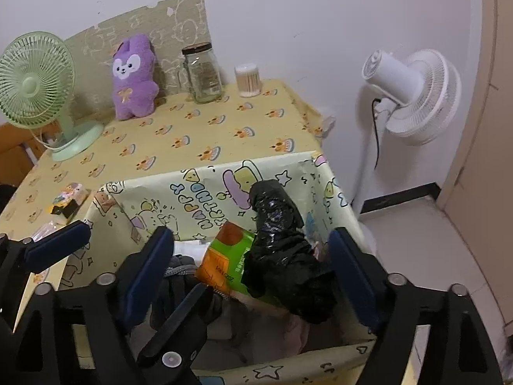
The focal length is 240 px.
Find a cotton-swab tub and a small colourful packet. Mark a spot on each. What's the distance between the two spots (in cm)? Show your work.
Cotton-swab tub: pixel (249, 79), depth ≈ 52.8 cm
Small colourful packet: pixel (69, 200), depth ≈ 29.6 cm
Offset across the image ≈ 37.7 cm
Depth offset = 52.8 - 29.6 = 23.2 cm
Total distance = √(offset across the image² + depth offset²) = √(37.7² + 23.2²) = 44.3 cm
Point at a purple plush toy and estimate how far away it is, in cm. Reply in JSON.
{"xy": [134, 81], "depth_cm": 51.5}
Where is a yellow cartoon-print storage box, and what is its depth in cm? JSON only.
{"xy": [206, 187], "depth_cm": 19.0}
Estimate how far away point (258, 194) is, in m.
0.163
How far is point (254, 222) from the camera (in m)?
0.214
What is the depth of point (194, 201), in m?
0.195
